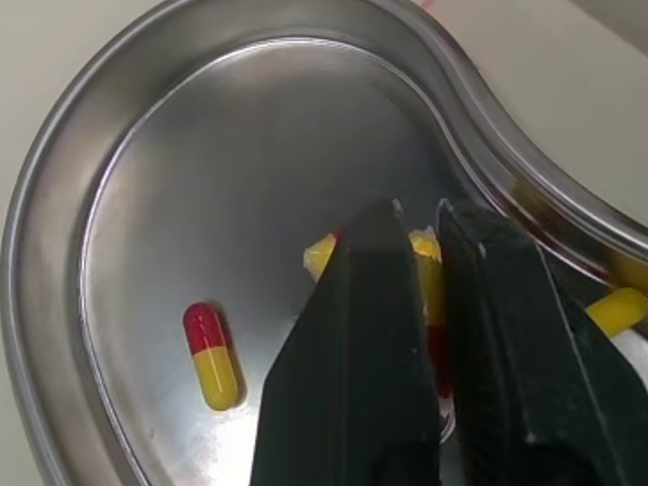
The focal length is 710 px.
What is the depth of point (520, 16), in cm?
17.3
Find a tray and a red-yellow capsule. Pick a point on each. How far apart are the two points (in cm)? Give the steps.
Tray: at (272, 102), depth ≈ 17.3 cm
Red-yellow capsule: at (204, 326), depth ≈ 15.4 cm
Gap across the image ≈ 5.2 cm
Depth gap = 17.3 - 15.4 = 1.9 cm
Straight-line distance = sqrt(gap across the image^2 + depth gap^2) = sqrt(5.2^2 + 1.9^2) = 5.5 cm
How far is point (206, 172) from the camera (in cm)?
17.0
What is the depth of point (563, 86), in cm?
16.6
